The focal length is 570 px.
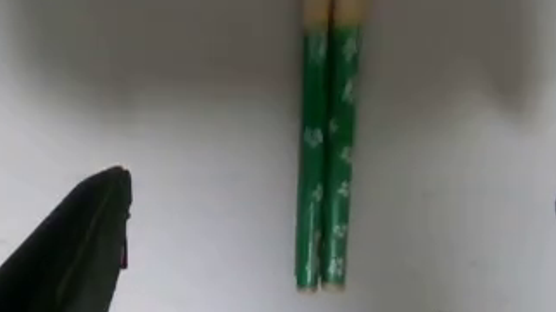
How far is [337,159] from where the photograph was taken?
0.507 ft

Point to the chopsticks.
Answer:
(332,157)

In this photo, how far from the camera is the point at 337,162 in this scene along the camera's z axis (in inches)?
6.10

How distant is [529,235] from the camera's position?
16.1 centimetres

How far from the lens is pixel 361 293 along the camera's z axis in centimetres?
17.1

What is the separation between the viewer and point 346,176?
6.18 inches

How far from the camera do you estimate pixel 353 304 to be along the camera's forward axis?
0.566ft

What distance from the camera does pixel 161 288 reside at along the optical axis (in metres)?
0.177
